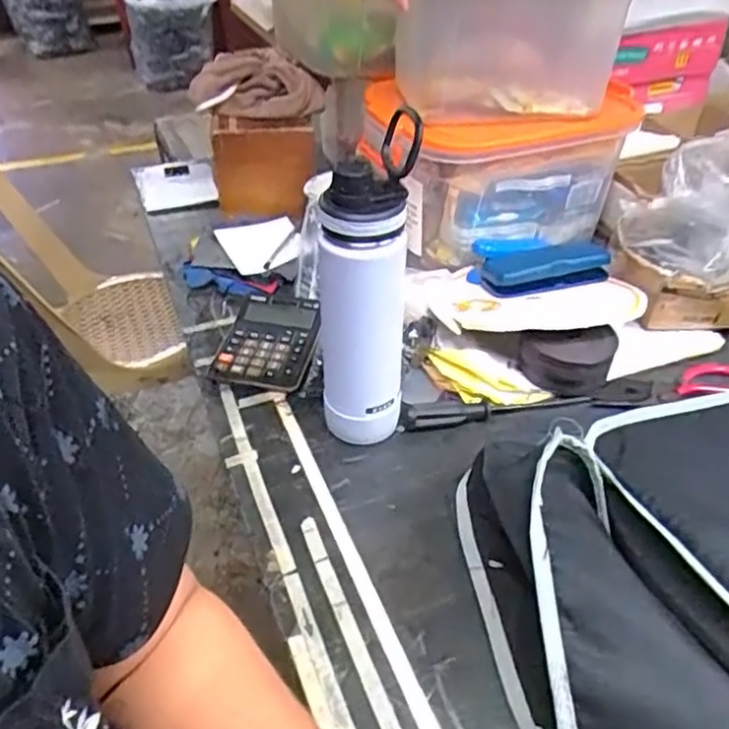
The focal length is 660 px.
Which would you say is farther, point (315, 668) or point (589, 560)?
point (315, 668)

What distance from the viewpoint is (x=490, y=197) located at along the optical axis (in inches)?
33.64

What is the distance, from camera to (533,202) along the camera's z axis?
2.869ft

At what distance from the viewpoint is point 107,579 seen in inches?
12.18

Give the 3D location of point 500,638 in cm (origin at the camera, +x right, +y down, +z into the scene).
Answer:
(10.2, 20.4, 48.9)

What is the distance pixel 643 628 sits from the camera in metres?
0.405

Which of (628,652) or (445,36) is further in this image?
(445,36)

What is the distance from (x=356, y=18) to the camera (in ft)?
2.919

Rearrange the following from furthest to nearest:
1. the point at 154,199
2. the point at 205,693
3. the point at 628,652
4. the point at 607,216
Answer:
the point at 154,199 > the point at 607,216 > the point at 628,652 > the point at 205,693

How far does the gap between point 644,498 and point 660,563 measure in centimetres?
4.9

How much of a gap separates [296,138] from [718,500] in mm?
674

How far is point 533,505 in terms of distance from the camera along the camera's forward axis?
46.4 centimetres

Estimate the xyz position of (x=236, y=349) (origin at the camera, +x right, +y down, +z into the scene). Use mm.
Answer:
(-149, -18, 767)

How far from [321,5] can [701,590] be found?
0.876 m

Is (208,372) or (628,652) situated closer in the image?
(628,652)

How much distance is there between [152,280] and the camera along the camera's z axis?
1.511 m

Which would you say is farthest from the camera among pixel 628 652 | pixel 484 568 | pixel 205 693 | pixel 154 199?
pixel 154 199

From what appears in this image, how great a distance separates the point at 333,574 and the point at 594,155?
64.9cm

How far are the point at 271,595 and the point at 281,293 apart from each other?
41.7 cm

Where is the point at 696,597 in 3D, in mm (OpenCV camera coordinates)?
(219, 153, 431)

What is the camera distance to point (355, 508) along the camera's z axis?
588 mm

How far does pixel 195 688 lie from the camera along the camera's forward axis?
13.82 inches

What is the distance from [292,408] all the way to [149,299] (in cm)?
93.9
